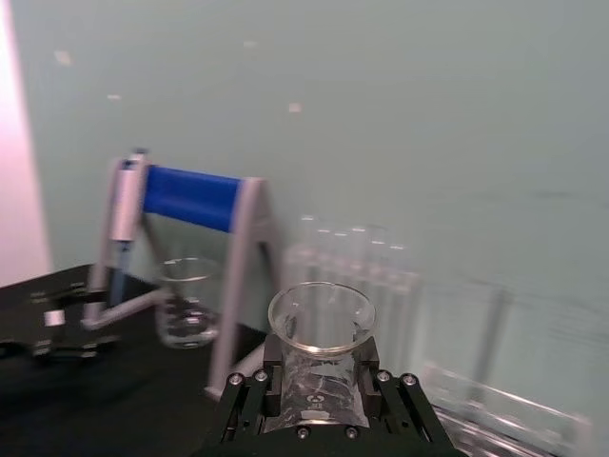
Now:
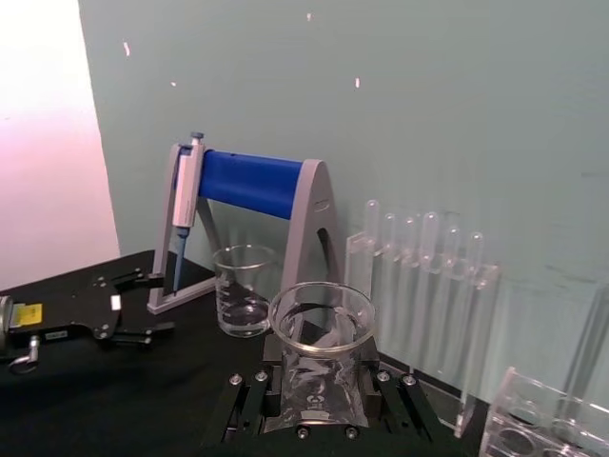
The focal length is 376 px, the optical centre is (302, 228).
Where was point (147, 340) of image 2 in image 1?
[93, 354]
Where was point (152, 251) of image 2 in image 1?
[90, 266]
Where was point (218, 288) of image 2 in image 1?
[158, 302]
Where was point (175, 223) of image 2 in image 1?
[117, 237]
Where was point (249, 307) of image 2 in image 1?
[191, 319]
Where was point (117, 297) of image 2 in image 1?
[60, 312]
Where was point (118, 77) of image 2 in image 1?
[53, 87]
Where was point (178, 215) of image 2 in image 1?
[120, 229]
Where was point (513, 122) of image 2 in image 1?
[425, 149]
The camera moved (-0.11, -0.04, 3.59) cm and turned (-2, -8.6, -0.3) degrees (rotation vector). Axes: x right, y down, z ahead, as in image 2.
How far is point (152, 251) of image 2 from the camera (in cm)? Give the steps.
Same point in image 1: (90, 266)
Lens distortion: small
Without the rotation = (90, 266) rotated by (2, 8.6, 0.3) degrees = (159, 250)
Parallax in x = 159 - 152 = 7 px, too small to triangulate
Depth by eye: about 86.1 cm
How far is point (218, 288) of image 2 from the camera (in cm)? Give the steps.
Same point in image 1: (158, 302)
Lens distortion: small
Without the rotation = (158, 302) rotated by (2, 8.6, 0.3) degrees = (220, 285)
Parallax in y = 285 - 288 = -3 px, too small to triangulate
Depth by eye: about 54.9 cm
